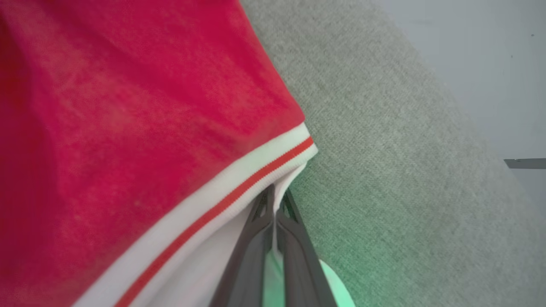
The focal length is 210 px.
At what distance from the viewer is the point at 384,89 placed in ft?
0.401

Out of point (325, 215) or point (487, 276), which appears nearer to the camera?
point (325, 215)

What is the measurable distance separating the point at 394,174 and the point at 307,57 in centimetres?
8.0

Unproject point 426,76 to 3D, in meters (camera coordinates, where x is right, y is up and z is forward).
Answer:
(0.095, 0.047, 0.128)

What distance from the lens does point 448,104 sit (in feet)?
0.424

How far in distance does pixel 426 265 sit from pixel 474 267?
0.044m

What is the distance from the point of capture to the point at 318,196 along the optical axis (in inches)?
4.11

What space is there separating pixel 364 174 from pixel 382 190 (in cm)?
1.5

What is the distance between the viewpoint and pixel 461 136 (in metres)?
0.129

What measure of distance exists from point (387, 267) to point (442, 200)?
5.4 centimetres

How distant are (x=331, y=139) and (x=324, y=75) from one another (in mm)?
35

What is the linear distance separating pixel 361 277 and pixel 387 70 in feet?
0.384

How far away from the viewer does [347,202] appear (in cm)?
10.9

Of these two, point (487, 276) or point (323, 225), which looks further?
point (487, 276)

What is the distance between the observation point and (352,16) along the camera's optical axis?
0.401 ft

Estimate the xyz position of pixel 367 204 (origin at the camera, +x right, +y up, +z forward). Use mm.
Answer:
(50, -28, 112)

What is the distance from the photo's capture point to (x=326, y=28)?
0.381 ft

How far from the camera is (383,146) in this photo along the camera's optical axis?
0.387 feet

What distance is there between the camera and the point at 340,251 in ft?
0.349

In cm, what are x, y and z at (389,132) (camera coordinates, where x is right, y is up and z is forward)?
(6.7, 1.1, 12.0)
